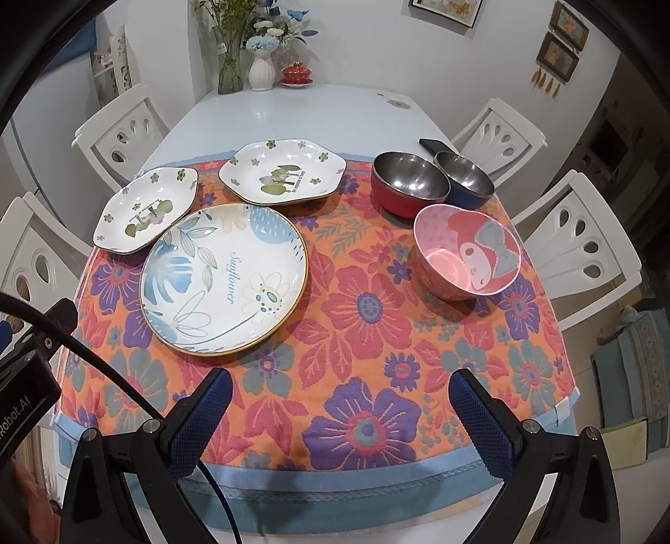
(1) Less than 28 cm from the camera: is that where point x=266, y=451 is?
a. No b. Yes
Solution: b.
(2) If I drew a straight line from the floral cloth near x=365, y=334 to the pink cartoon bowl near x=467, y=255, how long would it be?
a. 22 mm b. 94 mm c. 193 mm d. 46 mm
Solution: c.
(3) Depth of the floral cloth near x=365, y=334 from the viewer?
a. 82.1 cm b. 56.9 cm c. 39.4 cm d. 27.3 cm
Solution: d.
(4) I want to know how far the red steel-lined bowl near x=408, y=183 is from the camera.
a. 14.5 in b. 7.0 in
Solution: a.
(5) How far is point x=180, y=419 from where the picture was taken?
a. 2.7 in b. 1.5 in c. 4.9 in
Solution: a.
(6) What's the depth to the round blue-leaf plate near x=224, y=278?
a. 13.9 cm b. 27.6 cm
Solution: b.
